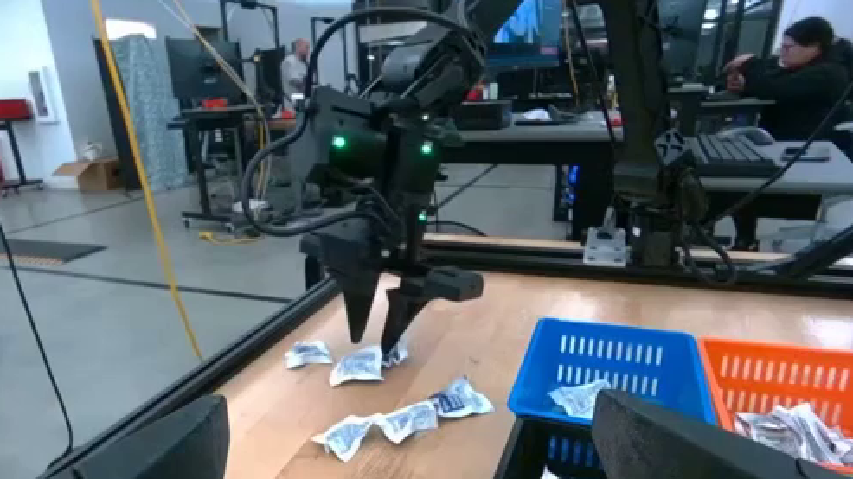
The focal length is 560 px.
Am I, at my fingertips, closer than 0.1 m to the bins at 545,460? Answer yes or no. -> No.
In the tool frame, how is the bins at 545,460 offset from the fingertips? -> 0.106 m to the right, 0.148 m down and 0.198 m forward.
